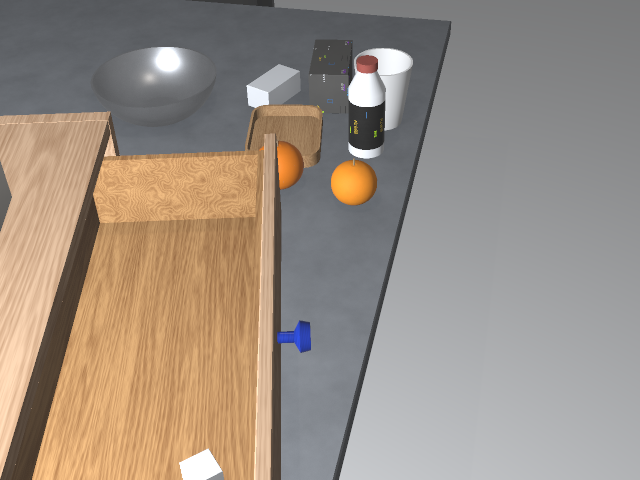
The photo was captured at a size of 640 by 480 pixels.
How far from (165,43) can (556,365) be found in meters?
1.037

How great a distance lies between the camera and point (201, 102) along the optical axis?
1.306 m

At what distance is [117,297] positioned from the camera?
2.730 feet

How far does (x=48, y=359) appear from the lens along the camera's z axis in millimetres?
727

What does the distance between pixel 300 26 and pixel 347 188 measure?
581mm

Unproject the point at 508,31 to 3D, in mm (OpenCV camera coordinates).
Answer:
(669, -740, 2988)

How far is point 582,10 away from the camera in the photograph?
3.103 metres

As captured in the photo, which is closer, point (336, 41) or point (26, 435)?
point (26, 435)

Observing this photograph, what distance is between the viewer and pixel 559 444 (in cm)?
163.7

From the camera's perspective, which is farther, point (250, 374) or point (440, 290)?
point (440, 290)

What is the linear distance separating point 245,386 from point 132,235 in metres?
0.252

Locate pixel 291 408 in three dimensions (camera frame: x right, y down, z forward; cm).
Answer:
(-3.0, 18.0, 89.9)

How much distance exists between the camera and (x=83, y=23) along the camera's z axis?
163.1 cm

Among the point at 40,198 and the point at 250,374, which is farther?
the point at 40,198

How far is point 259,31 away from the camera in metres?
1.586

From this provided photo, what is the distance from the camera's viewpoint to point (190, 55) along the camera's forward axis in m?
1.396

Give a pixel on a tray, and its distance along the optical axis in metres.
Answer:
[288,128], 1.318 metres

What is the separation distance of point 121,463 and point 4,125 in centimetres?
38.2
